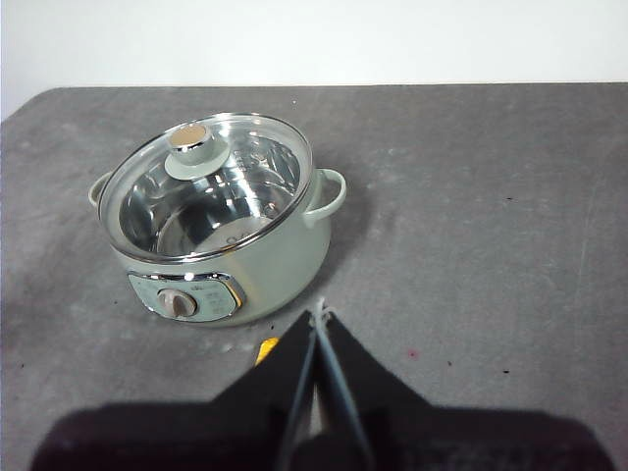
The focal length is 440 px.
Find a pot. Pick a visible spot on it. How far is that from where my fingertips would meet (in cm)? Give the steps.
Where the fingertips would meet: pixel (325, 340), depth: about 12.3 cm
Pot: pixel (221, 221), depth: about 59.8 cm
Forward = object depth - fingertip depth = 59.8 - 12.3 = 47.5 cm
Right of the fingertips: about -13.7 cm
Down from the fingertips: about -4.7 cm
Distance = sqrt(forward^2 + right^2 + down^2) = sqrt(47.5^2 + (-13.7)^2 + (-4.7)^2) = 49.7 cm
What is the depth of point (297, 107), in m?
0.798
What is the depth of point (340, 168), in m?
0.669
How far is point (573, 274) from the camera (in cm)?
48.6
